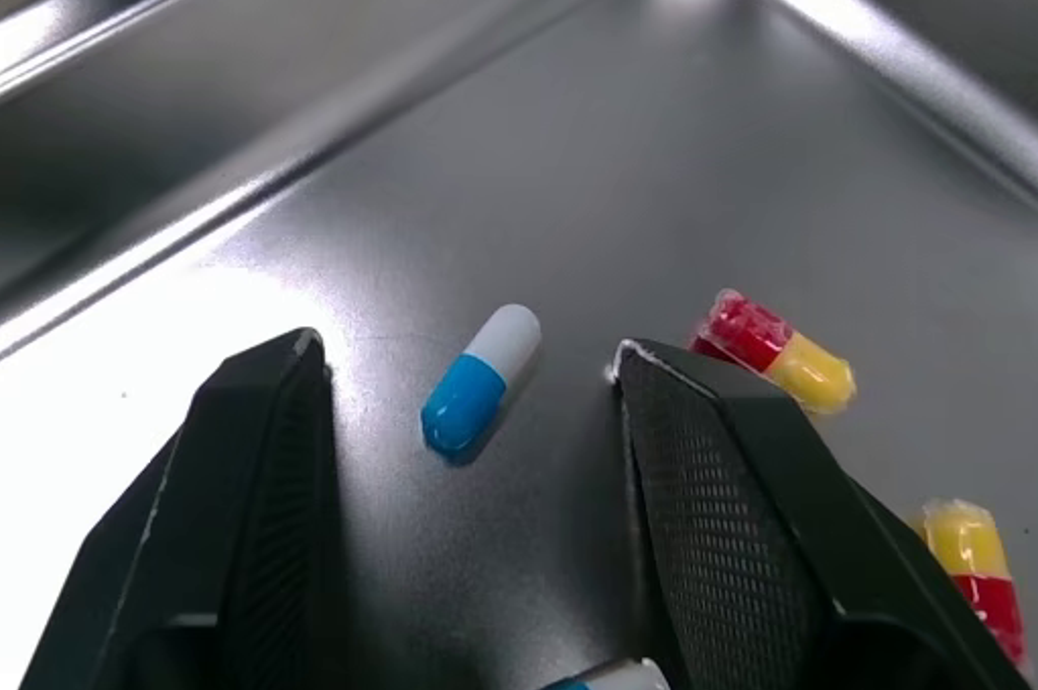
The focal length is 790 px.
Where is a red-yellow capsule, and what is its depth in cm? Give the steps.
Position in the image: (781, 354)
Endpoints: (707, 315), (852, 395)
Size in pixels = √((852 - 707)² + (395 - 315)²) = 166 px
True size ≈ 2.0 cm
Distance = focal length · true size / size in pixels = 790 · 2.0 / 166 = 9.5 cm
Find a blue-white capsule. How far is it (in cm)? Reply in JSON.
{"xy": [480, 380], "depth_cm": 10.3}
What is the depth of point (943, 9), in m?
0.124
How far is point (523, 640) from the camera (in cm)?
9.2
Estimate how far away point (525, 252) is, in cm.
11.6
